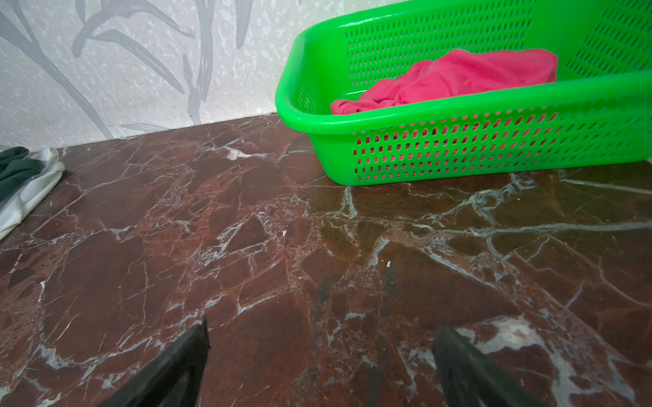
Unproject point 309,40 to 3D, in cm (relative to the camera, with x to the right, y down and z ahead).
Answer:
(-1.0, -20.7, 30.9)

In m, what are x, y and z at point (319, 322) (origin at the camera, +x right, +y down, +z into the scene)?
(0.002, 0.082, 0.172)

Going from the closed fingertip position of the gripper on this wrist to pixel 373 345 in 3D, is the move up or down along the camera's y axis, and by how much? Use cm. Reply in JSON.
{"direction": "down", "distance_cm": 4.0}

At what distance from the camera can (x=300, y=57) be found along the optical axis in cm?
26.0

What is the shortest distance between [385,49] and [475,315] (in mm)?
336

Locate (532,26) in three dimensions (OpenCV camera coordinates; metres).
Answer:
(0.288, -0.223, 0.307)

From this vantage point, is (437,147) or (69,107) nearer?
(437,147)

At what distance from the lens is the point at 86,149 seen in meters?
0.436

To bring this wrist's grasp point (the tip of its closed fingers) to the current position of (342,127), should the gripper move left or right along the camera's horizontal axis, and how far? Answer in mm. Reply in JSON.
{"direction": "right", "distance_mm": 18}

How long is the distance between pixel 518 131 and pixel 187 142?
0.428m

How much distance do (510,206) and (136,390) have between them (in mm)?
267

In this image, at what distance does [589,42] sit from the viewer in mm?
270

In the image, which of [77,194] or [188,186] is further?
[77,194]

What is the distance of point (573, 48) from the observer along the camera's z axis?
0.936ft

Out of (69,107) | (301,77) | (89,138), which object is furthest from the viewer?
(89,138)

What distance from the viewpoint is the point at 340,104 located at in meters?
0.252

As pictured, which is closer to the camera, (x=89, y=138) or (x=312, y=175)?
(x=312, y=175)

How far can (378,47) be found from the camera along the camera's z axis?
0.335 meters

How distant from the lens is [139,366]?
0.174 meters

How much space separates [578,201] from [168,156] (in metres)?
0.495

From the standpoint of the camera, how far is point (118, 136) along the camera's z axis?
1.599ft

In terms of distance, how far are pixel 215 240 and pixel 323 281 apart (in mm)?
124

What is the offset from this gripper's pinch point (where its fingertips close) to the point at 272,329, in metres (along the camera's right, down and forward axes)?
(-0.033, 0.038, 0.080)

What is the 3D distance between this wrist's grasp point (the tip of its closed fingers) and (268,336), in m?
0.094

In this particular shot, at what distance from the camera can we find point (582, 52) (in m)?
0.276

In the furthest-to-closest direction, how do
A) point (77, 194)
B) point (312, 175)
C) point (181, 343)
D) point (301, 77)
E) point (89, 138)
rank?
point (89, 138) > point (77, 194) > point (312, 175) > point (301, 77) > point (181, 343)

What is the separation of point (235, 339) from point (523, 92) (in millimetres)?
250
